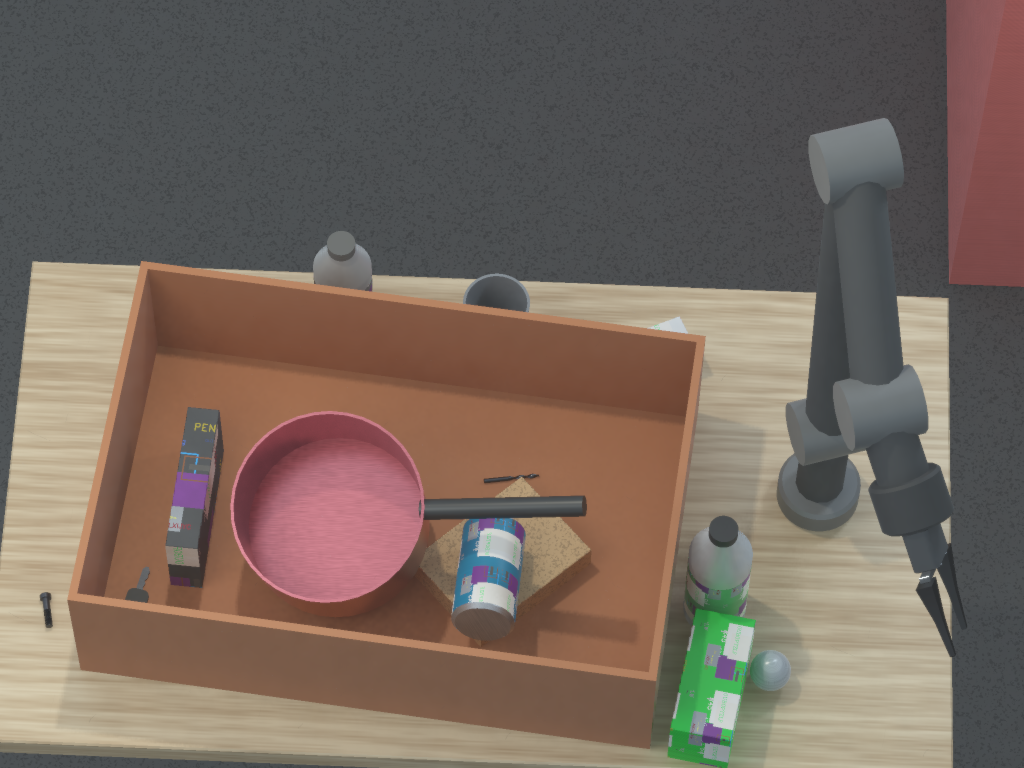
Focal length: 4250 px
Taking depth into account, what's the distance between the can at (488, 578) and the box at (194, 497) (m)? 0.3 meters.
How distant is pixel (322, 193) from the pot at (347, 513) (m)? 1.3 meters.
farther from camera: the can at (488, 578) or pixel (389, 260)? Pixel (389, 260).
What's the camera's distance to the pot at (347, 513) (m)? 4.5 meters.
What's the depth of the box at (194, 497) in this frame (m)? 4.4 meters.
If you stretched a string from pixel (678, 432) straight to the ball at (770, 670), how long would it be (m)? 0.3 meters.
